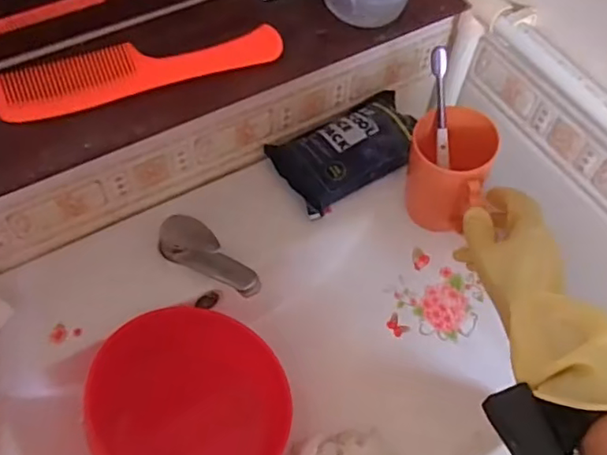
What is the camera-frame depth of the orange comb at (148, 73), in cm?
44.7
